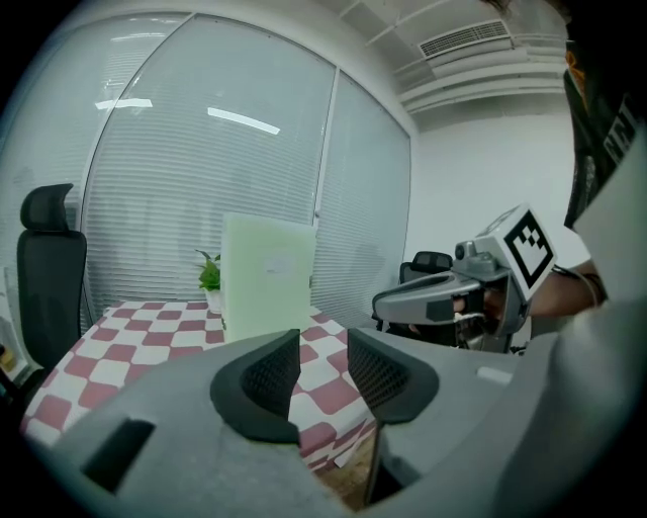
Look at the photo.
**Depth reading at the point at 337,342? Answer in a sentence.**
From the viewpoint of this photo, the point at 337,342 is 0.415m away.

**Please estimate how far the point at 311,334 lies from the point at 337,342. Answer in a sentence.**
The estimated distance from the point at 337,342 to the point at 311,334 is 0.083m.

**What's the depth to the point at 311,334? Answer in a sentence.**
Relative to the camera, the point at 311,334 sits at a depth of 0.445m.

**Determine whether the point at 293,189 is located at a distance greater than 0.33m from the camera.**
Yep

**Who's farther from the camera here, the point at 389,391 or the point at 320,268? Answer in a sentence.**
Between the point at 320,268 and the point at 389,391, the one that lies farther from the camera is the point at 320,268.

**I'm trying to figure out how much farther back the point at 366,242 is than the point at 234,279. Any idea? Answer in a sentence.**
The camera's distance to the point at 366,242 is greater than its distance to the point at 234,279 by 0.826m.

